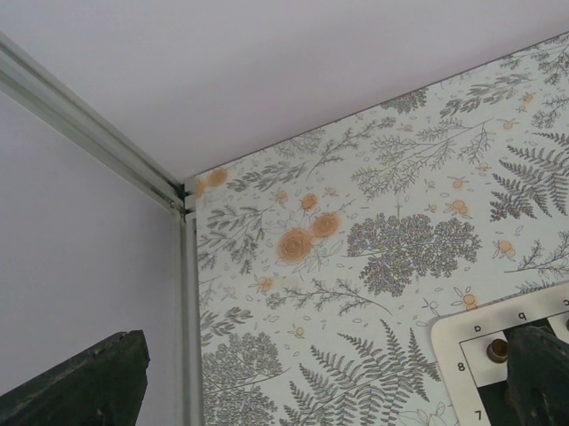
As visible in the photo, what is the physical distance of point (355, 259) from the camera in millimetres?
390

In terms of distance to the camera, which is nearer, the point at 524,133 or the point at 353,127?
the point at 524,133

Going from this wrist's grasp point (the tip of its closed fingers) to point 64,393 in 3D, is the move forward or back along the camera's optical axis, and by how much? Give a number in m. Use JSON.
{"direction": "back", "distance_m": 0.024}

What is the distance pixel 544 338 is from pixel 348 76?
0.421 metres

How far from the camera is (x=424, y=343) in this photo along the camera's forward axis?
328 millimetres

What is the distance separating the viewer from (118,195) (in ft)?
1.562

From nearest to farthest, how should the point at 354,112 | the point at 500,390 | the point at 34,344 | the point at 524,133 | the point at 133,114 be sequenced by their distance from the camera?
the point at 500,390 → the point at 34,344 → the point at 524,133 → the point at 133,114 → the point at 354,112

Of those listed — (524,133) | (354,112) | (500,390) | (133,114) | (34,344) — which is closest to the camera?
(500,390)

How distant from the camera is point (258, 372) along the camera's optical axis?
376mm

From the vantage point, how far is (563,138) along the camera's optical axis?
0.362m

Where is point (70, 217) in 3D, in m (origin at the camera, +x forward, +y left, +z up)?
(0.399, 0.211, -0.005)

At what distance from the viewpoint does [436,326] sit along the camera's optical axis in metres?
0.330

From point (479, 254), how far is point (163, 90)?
373 millimetres

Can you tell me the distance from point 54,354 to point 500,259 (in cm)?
39.2

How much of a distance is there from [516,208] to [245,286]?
288 mm

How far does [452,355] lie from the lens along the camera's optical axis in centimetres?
31.5

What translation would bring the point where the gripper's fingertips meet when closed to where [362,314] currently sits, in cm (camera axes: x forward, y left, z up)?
(26.7, -6.4, -6.3)

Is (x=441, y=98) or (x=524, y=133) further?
(x=441, y=98)

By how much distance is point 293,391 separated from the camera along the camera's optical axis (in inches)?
13.97

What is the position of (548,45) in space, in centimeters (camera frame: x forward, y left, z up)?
(41.7, -30.6, 19.5)

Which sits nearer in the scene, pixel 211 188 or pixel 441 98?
pixel 441 98

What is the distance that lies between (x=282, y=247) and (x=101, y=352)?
35.1cm

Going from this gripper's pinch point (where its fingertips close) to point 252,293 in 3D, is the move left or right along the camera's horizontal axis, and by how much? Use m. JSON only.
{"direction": "left", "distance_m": 0.043}

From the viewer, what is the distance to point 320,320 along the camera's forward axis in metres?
0.376

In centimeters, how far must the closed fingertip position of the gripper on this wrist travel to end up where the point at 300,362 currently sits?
29.1

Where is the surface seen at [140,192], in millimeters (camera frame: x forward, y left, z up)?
(517, 185, 27)

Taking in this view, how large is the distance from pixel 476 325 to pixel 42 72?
0.471 meters
